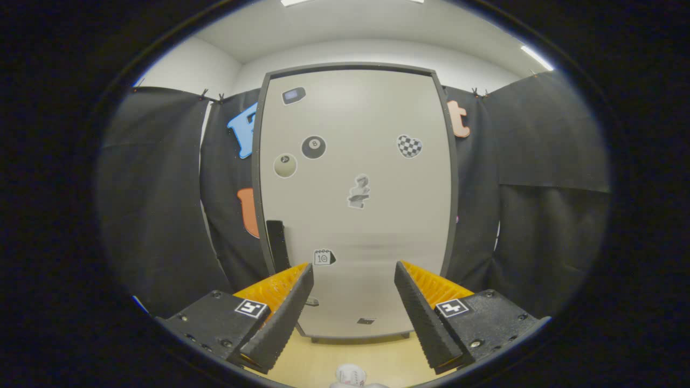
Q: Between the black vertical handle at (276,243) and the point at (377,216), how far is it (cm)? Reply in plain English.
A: Measured point to point, the point at (377,216) and the black vertical handle at (276,243) are 19.8 centimetres apart.
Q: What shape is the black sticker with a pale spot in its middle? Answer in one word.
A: Round
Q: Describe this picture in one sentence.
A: A fisheye view past two black and orange gripper fingers shows a pale, dark-framed panel with several stickers on it, with black curtains on either side.
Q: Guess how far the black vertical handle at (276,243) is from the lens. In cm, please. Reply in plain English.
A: The camera is separated from the black vertical handle at (276,243) by 29.9 centimetres.
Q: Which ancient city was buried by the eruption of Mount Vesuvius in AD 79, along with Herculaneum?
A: Pompeii
